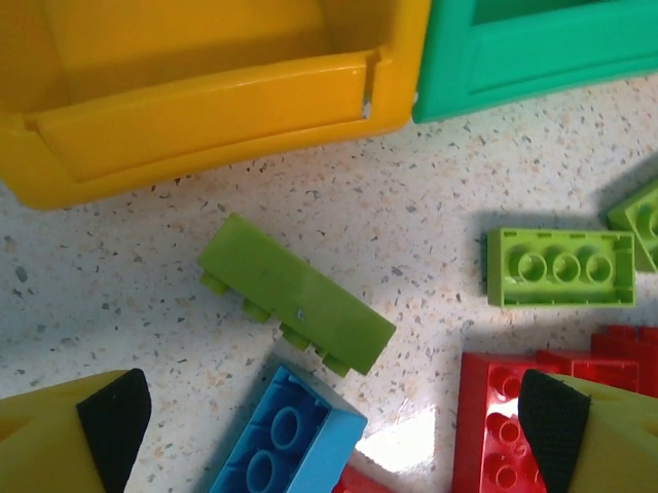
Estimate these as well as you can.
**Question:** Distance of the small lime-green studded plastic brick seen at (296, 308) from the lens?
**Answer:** It's 0.123 metres away.

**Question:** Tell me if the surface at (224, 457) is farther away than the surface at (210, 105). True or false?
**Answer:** true

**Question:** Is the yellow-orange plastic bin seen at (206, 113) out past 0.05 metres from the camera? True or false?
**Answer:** true

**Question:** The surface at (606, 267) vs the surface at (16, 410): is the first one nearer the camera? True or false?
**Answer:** false

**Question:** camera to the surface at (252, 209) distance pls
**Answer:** The surface at (252, 209) sits about 0.153 metres away.

